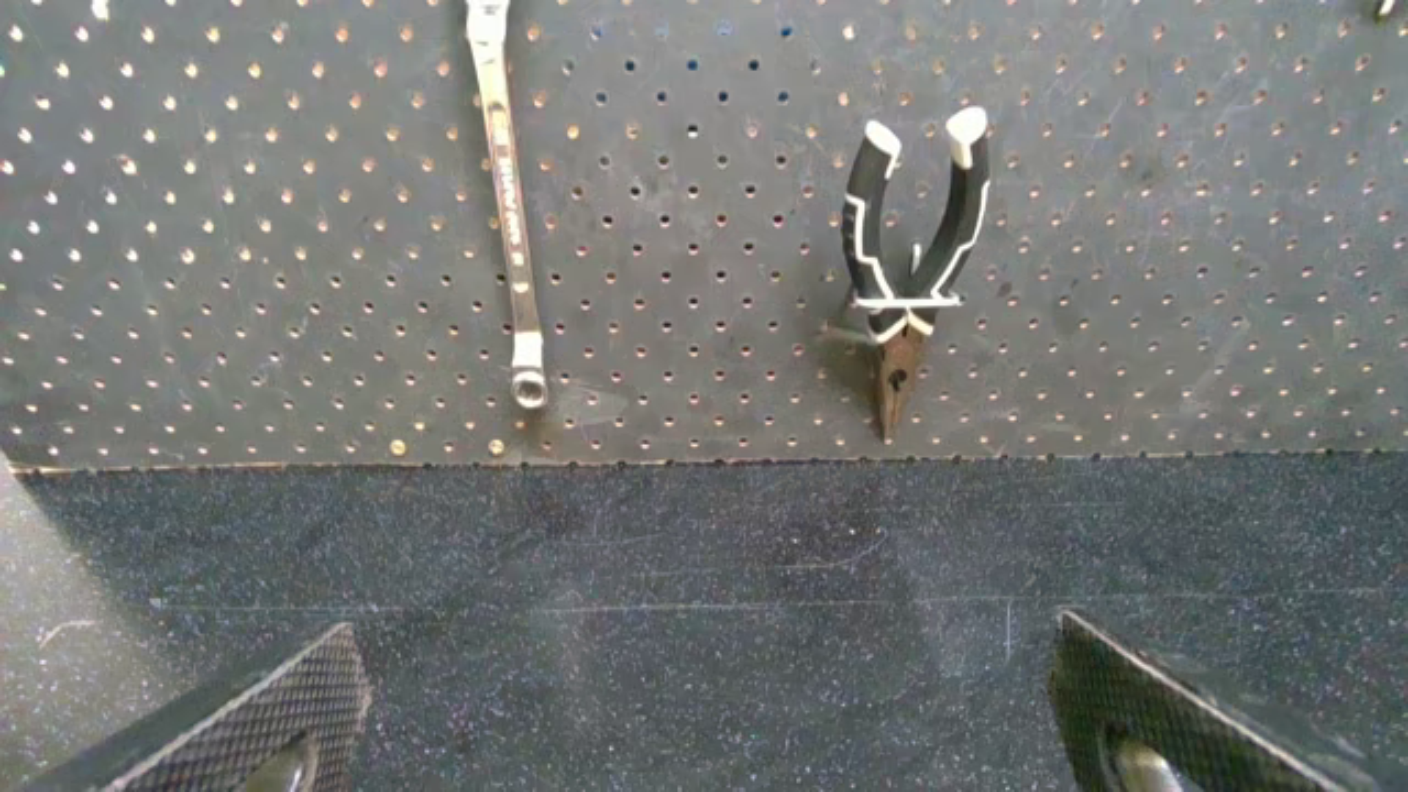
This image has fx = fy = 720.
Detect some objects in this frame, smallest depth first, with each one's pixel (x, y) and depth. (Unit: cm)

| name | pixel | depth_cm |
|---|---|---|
| silver combination wrench | [496, 126] | 29.3 |
| black needle-nose pliers | [903, 304] | 31.0 |
| black pegboard | [238, 232] | 32.3 |

